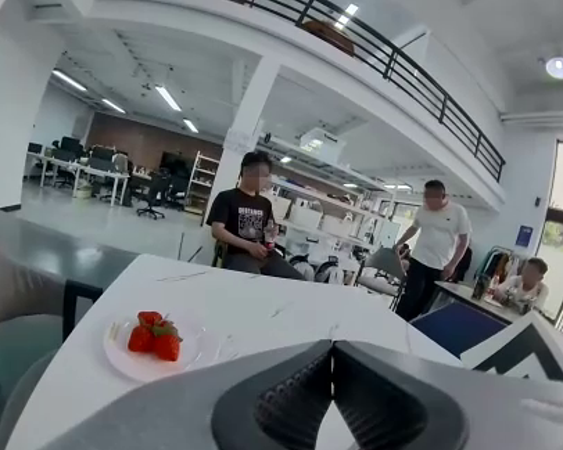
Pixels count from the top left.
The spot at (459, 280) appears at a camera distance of 11 ft.
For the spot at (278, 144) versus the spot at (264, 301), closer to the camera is the spot at (264, 301).
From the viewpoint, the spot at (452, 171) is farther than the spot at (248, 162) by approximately 4 ft.
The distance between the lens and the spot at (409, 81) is 8 ft.
